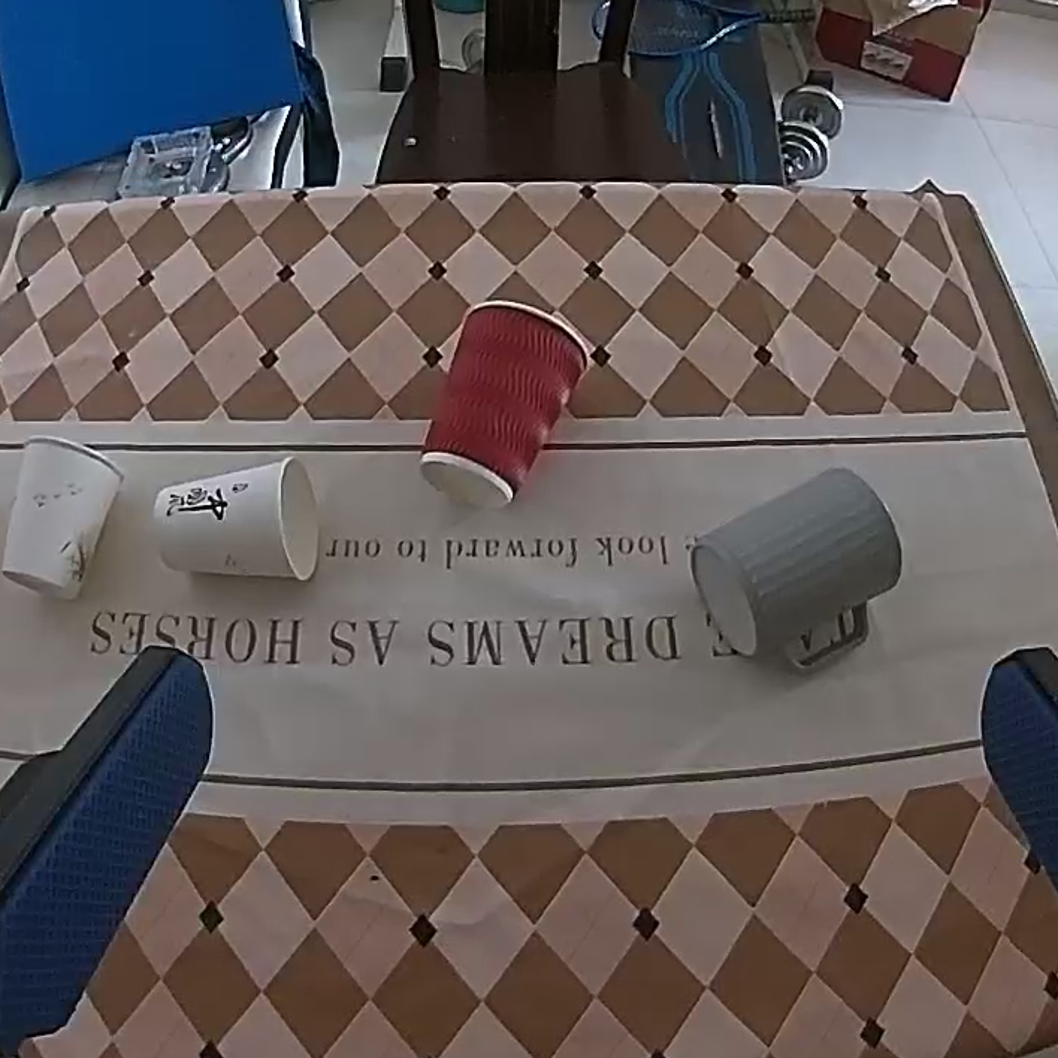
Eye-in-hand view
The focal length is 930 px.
Keeping the red cup located at 516,369 where it is, which way must the grey mug located at 791,579 be moved to reach it, right or left? left
Is the red cup located at 516,369 too wide for a parallel gripper with a 100 mm stroke? No
vertically in the picture, does the red cup located at 516,369 go down or up to reach the grey mug located at 791,579? down
